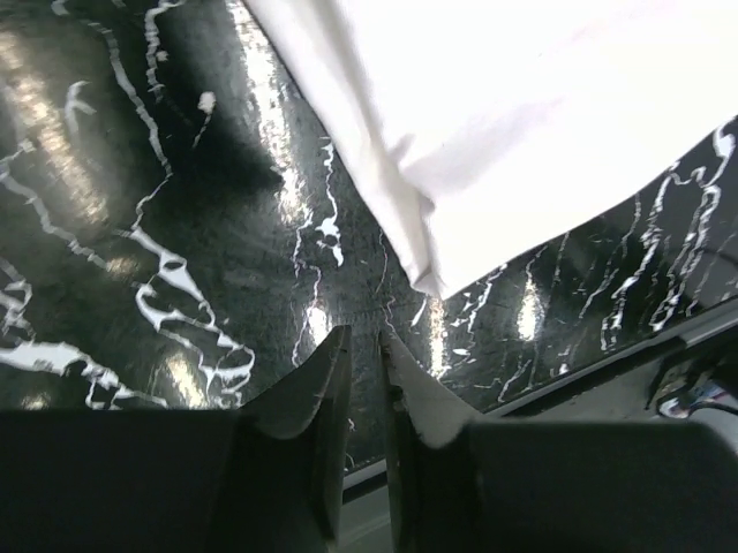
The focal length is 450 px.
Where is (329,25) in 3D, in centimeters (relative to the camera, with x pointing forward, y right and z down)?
(14.1, -1.3, -8.1)

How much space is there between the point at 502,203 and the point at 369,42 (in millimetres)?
82

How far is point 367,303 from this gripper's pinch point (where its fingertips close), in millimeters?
86

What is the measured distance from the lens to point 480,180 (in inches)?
6.79

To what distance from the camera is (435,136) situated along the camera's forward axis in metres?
0.168

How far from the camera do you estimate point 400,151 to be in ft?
0.554

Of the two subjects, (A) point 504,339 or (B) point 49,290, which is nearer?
(B) point 49,290

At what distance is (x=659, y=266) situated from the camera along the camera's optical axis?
335 mm

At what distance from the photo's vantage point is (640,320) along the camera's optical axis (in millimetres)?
372

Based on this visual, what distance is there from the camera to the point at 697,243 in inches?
13.32

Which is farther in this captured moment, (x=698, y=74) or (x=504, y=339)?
(x=504, y=339)

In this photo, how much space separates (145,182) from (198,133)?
0.085 ft

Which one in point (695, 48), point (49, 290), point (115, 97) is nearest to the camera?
point (115, 97)

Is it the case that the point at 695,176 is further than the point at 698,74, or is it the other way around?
the point at 695,176

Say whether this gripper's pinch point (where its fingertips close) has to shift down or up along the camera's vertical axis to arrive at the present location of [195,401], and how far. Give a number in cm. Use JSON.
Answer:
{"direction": "down", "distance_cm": 4.2}

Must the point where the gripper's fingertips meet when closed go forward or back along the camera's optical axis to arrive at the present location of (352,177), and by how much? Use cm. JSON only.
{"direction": "forward", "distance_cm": 3.9}

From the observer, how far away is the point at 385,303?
0.241 m

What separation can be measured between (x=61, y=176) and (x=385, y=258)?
0.445 feet

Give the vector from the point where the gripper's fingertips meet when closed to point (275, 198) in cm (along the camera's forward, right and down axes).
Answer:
(3.3, -3.7, -5.3)

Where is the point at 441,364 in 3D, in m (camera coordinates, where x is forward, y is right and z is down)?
(0.292, 0.046, 0.054)

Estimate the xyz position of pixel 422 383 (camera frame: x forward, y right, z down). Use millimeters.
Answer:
(96, 11, 22)

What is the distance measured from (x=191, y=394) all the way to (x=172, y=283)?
0.067m

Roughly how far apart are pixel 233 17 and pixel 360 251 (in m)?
0.108

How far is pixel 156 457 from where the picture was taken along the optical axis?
32 mm

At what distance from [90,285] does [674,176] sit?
326 millimetres

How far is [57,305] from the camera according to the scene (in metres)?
0.170

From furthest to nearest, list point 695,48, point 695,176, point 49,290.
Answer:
point 695,176 > point 695,48 > point 49,290
